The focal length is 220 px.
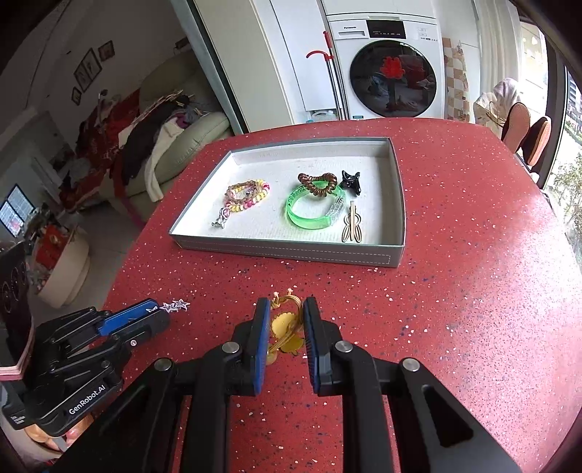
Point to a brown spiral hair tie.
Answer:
[318, 181]

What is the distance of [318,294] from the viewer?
212 mm

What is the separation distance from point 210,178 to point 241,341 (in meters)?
0.334

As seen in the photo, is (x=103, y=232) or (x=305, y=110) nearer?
(x=305, y=110)

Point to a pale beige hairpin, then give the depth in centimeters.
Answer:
(351, 227), 24.3 centimeters

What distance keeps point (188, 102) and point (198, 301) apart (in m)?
1.326

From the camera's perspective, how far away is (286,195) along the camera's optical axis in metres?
0.309

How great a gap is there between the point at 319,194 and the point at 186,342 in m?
0.237

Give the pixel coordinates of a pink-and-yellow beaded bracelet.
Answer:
[247, 198]

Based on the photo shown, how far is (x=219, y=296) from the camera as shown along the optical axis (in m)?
0.243

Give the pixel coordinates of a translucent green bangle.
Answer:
(314, 211)

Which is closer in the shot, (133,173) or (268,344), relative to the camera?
(268,344)

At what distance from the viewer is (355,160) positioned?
1.059 feet

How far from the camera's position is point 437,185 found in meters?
0.251

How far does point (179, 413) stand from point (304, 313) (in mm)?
76

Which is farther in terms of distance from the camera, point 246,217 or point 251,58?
point 251,58

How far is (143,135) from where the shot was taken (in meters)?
0.925

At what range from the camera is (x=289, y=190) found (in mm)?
315

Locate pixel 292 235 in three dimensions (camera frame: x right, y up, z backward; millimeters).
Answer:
(8, 15, -262)

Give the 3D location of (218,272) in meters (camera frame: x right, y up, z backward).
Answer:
(-0.082, -0.029, -0.265)

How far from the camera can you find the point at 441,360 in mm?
138
